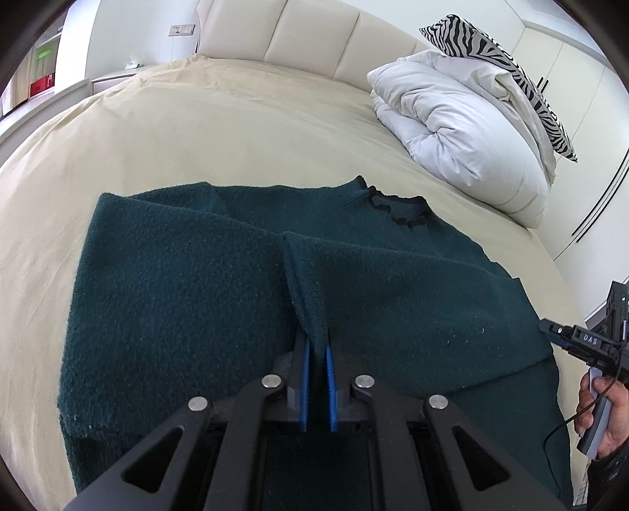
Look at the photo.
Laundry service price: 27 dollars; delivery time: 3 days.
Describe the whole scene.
A dark green garment lies partly folded on a bed with a cream sheet, with black gripper fingers reaching in from the bottom. A bundled white duvet and a zebra-print pillow sit farther back on the bed. At the right edge, a hand holds a black and grey device with a cable.
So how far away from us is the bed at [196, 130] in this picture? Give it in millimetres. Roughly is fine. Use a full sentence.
Along the camera's viewing axis, the bed at [196, 130] is 216 millimeters out.
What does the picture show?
A gripper is positioned at a dark green garment laid out on a cream-coloured bed.
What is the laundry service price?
The laundry service price is 27 dollars.
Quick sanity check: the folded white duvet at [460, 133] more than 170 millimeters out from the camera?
yes
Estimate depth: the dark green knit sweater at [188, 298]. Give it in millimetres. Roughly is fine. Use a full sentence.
The dark green knit sweater at [188, 298] sits 99 millimeters from the camera.
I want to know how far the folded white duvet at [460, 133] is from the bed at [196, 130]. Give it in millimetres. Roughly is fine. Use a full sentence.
Between the folded white duvet at [460, 133] and the bed at [196, 130], the distance is 437 millimeters.
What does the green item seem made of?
It seems to be made of a soft, fuzzy knit or fleece fabric.
